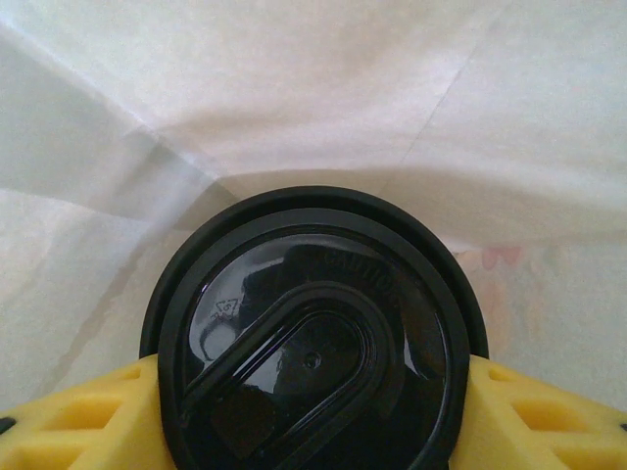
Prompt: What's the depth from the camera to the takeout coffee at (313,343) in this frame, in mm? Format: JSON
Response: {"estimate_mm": 86}

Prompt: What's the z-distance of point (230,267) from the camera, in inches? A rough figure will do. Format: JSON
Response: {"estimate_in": 3}

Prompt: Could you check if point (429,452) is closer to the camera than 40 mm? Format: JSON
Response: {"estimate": false}

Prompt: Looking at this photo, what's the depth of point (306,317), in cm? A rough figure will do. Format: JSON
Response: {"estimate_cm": 9}

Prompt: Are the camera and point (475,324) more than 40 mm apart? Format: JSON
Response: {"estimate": true}

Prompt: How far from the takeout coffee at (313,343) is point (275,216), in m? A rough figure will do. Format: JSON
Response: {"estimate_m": 0.03}

